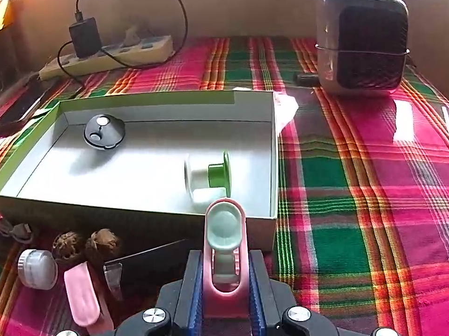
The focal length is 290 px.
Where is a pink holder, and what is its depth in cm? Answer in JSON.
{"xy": [224, 305], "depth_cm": 10.2}
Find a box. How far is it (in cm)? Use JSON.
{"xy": [55, 182], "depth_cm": 24.1}
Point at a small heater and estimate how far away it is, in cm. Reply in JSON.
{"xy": [363, 24], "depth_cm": 24.5}
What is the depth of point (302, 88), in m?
0.335
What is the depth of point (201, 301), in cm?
9.9
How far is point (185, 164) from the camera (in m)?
0.194
